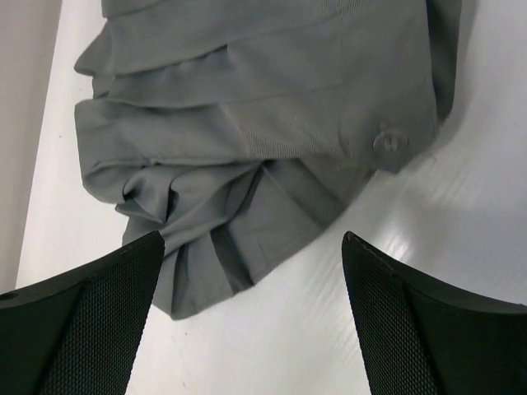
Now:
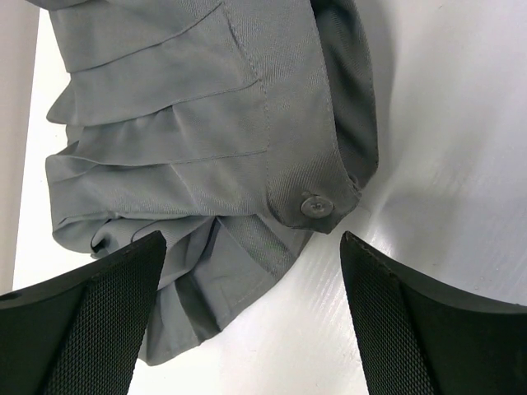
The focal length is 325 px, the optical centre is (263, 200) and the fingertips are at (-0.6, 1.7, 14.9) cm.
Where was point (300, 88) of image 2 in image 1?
[388, 16]
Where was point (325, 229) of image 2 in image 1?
[394, 168]
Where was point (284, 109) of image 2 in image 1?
[366, 39]
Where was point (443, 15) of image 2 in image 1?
out of view
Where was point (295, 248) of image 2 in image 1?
[346, 197]
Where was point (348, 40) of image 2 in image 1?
out of view
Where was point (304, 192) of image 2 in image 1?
[379, 125]
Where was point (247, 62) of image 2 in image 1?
out of view
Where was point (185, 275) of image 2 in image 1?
[222, 225]
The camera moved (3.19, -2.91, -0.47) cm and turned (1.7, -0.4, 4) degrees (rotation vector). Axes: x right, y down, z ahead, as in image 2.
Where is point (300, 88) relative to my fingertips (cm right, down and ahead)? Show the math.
In image 1: (388, 16)
Lens distortion: small
With the camera's turn undone = (388, 16) rotated by (-1.7, 0.4, -4) degrees = (376, 20)
Parallax in x = 376 - 300 = 76 px
Pixels from centre = 376 - 263 = 113 px
Depth = (focal length * move right - pixels from centre * move ahead) / parallax = (325 * 3.19 - 113 * (-0.47)) / 76 = (1036.75 - (-53.11)) / 76 = 1089.86 / 76 = 14.3 cm
Right of the camera = (x - centre x) * depth / focal length = (300 - 263) * 14.3 / 325 = 1.6 cm
Down from the camera = (y - centre y) * depth / focal length = (88 - 200) * 14.3 / 325 = -4.9 cm
From the fingertips = (right, down, depth) - fingertips = (1.6, -4.9, 14.3) - (-0.6, 1.7, 14.9) = (2.2, -6.6, -0.6) cm
If I closed now, would that point be between the fingertips? no
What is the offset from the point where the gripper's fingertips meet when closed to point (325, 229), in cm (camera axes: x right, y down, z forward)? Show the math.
In image 1: (394, 168)
Lens distortion: small
With the camera's turn undone = (394, 168) rotated by (-1.7, 0.4, -4) degrees = (394, 168)
Parallax in x = 394 - 325 = 69 px
Pixels from centre = 394 - 263 = 131 px
Depth = (focal length * move right - pixels from centre * move ahead) / parallax = (325 * 3.19 - 131 * (-0.47)) / 69 = (1036.75 - (-61.57)) / 69 = 1098.32 / 69 = 15.9 cm
Right of the camera = (x - centre x) * depth / focal length = (325 - 263) * 15.9 / 325 = 3.0 cm
Down from the camera = (y - centre y) * depth / focal length = (229 - 200) * 15.9 / 325 = 1.4 cm
From the fingertips = (right, down, depth) - fingertips = (3.0, 1.4, 15.9) - (-0.6, 1.7, 14.9) = (3.6, -0.3, 1.0) cm
If I closed now, would that point be between the fingertips? maybe
